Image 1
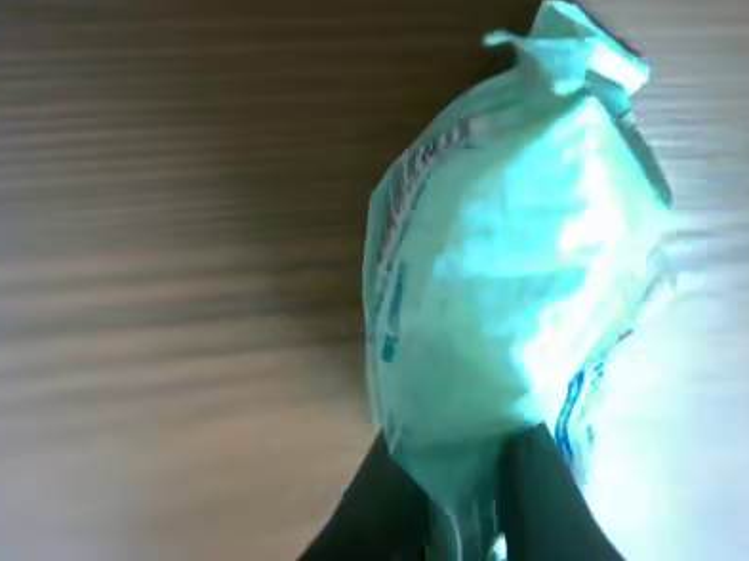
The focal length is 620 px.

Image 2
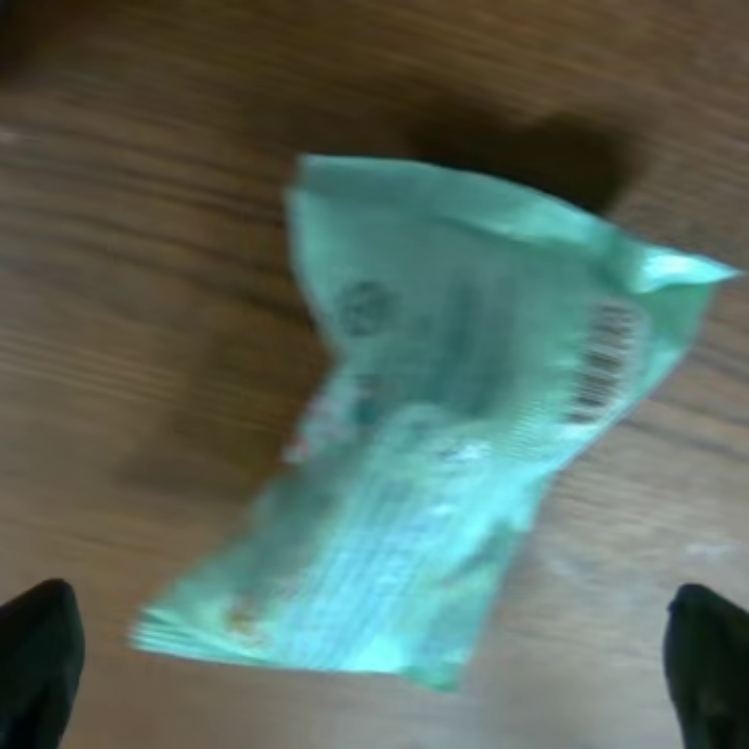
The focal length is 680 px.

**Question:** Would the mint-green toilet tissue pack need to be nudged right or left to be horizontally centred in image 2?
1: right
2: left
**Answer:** 2

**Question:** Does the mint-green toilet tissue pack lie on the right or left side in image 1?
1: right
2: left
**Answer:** 1

